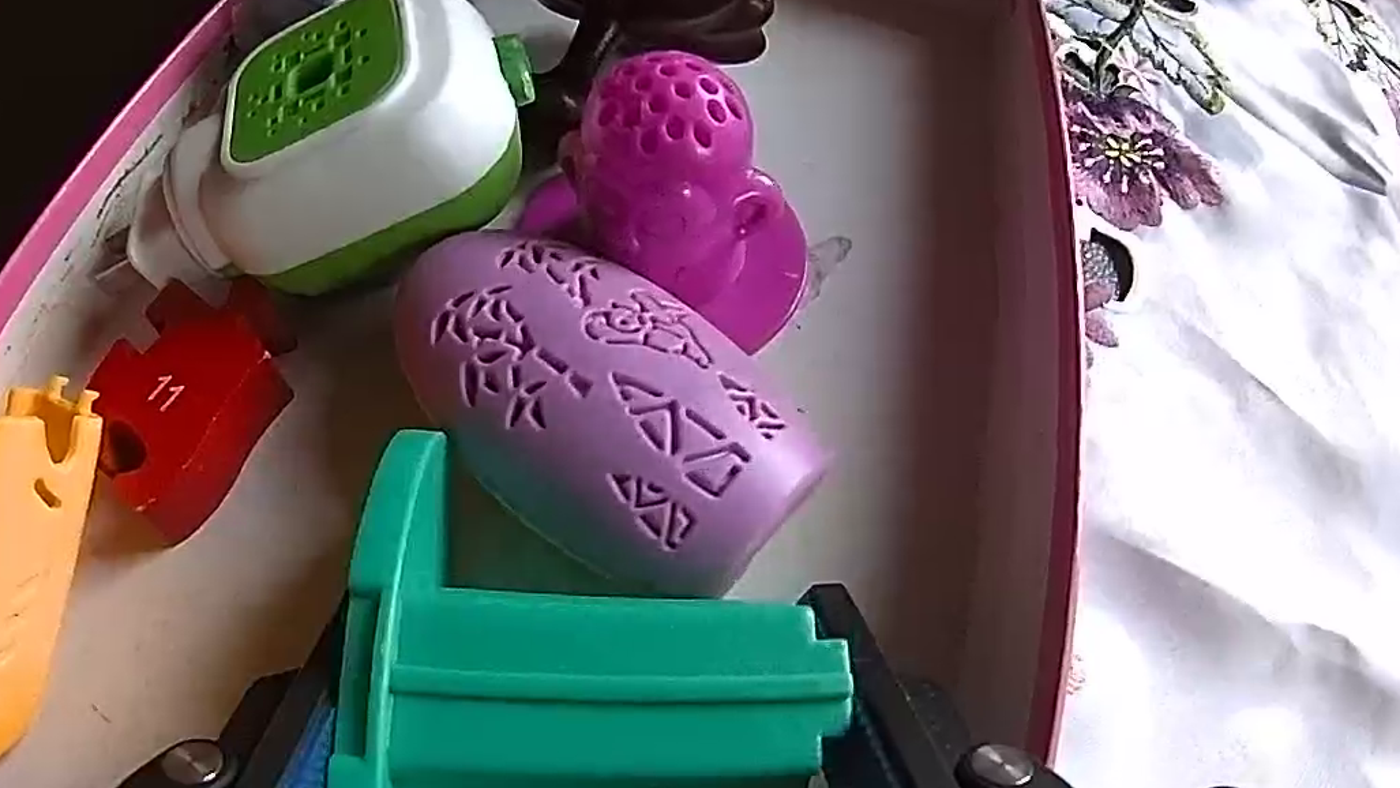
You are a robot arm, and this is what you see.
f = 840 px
the purple egg-shaped case how wide
(in centimetres)
-> 4 centimetres
How far does the clamped green spool at (586, 706) sit from the purple egg-shaped case at (614, 434)? (in centimetres)
-> 4 centimetres
Which is farther away in this picture, the purple egg-shaped case or the clamped green spool?
A) the clamped green spool
B) the purple egg-shaped case
-> B)
